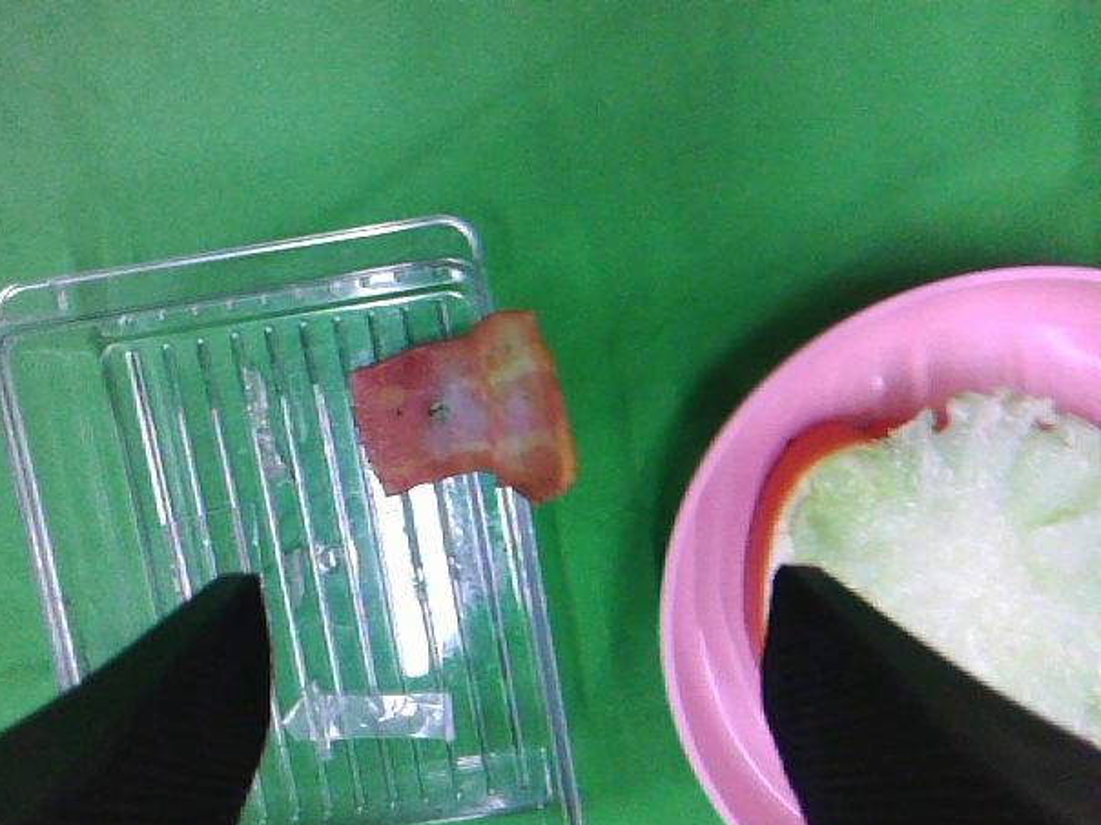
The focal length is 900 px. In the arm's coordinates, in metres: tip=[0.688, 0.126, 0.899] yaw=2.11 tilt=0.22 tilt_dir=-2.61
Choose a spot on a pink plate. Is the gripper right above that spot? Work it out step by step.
Pink plate: pixel (1018, 328)
Spot straight below the gripper: (505, 473)
Offset right in the picture: about 0.147 m
Offset up in the picture: about 0.034 m
Picture right, in the arm's axes = (cos(yaw), sin(yaw)) = (cos(2.11), sin(2.11)) = (-0.513, 0.858)
Picture up, in the arm's axes = (-sin(yaw), cos(yaw)) = (-0.858, -0.513)
Move = offset right * picture right + offset up * picture up = 0.147 * (-0.513, 0.858) + 0.034 * (-0.858, -0.513) = (-0.105, 0.109) m
Target = tip + move = (0.688, 0.126) + (-0.105, 0.109) = (0.583, 0.235) m
Length of the move = sqrt((-0.105)^2 + 0.109^2) = 0.151 m
Lined up (within 0.02 m)? 0.151 >= 0.02, so no
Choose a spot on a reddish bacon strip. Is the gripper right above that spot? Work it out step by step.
Reddish bacon strip: pixel (463, 405)
Spot straight below the gripper: (505, 473)
Offset right in the picture: about -0.013 m
Offset up in the picture: about 0.006 m
Picture right, in the arm's axes = (cos(yaw), sin(yaw)) = (cos(2.11), sin(2.11)) = (-0.513, 0.858)
Picture up, in the arm's axes = (-sin(yaw), cos(yaw)) = (-0.858, -0.513)
Move = offset right * picture right + offset up * picture up = -0.013 * (-0.513, 0.858) + 0.006 * (-0.858, -0.513) = (0.002, -0.014) m
Target = tip + move = (0.688, 0.126) + (0.002, -0.014) = (0.690, 0.112) m
Length of the move = sqrt(0.002^2 + (-0.014)^2) = 0.014 m
Lined up (within 0.02 m)? 0.014 < 0.02, so yes
